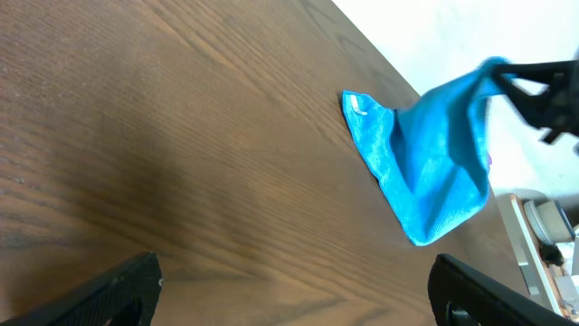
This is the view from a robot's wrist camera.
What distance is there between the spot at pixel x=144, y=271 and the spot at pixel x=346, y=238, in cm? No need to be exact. Approx. 26cm
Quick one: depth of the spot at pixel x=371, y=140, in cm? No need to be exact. Approx. 43cm
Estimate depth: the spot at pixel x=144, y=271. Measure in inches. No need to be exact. Approx. 3in
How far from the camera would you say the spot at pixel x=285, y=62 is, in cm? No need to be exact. Approx. 36cm
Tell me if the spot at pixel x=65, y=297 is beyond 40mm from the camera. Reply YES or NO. YES
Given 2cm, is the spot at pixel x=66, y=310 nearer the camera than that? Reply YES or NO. NO
